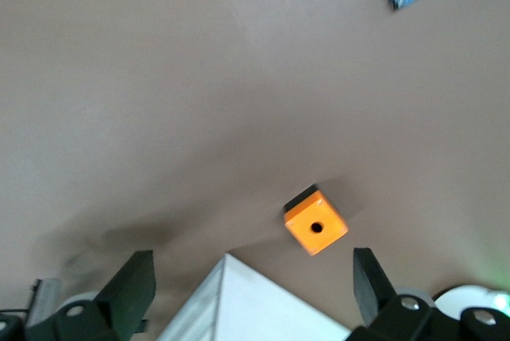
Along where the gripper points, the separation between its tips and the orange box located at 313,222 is 37 cm.
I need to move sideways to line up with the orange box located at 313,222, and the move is 8 cm right.
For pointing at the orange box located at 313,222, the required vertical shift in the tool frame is down.
